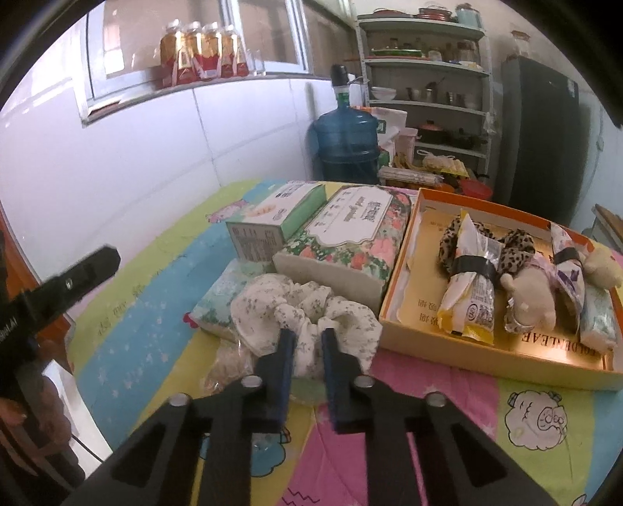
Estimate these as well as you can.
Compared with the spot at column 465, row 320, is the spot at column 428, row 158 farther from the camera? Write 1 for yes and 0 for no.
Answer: 1
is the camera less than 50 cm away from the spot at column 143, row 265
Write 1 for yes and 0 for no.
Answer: 1
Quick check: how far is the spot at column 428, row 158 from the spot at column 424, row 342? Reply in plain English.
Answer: 139.8 cm or so.
